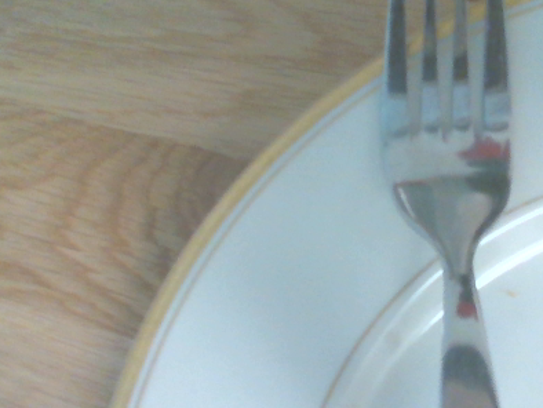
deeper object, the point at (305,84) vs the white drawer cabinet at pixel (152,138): white drawer cabinet not visible
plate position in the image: (240,396)
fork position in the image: (452,189)
